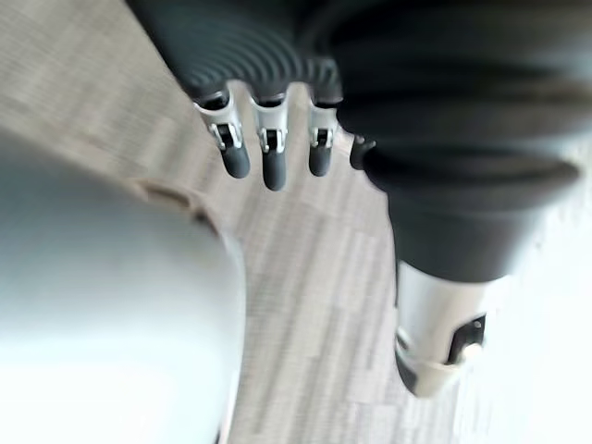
So how far away from us is the spot at (206, 175) in this picture?
roughly 550 millimetres
So how far away from us is the spot at (233, 26) in this picture?
roughly 65 millimetres
So how far away from us is the spot at (401, 110) in this picture?
roughly 62 millimetres
